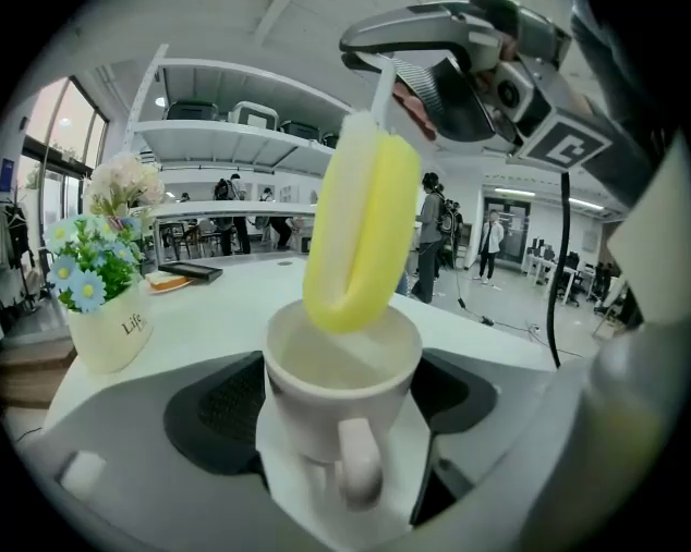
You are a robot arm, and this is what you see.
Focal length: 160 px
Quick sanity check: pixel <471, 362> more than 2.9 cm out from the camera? yes
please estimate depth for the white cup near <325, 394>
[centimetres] about 5.4 cm
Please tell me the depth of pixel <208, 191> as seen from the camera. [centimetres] about 441.2 cm
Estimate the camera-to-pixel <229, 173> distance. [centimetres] about 450.0 cm
